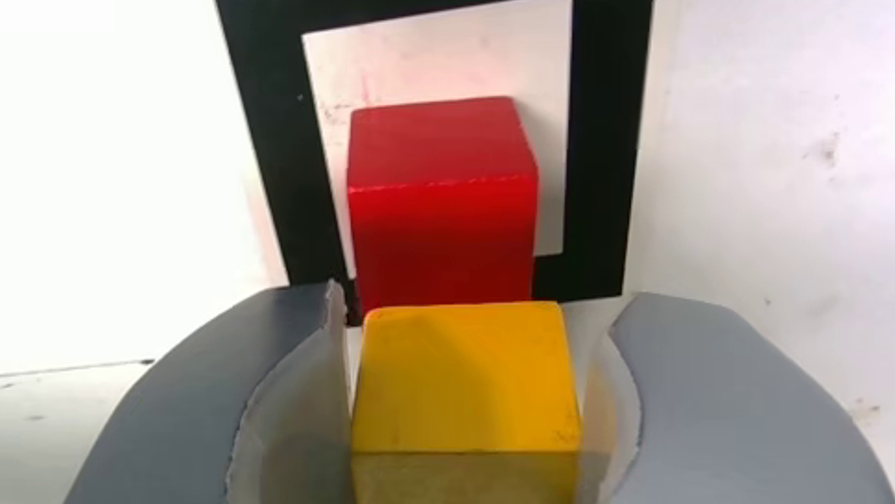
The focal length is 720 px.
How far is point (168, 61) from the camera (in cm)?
17.0
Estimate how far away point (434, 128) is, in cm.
16.3
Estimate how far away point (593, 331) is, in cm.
22.2
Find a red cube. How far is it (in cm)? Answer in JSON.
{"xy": [441, 191], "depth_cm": 14.3}
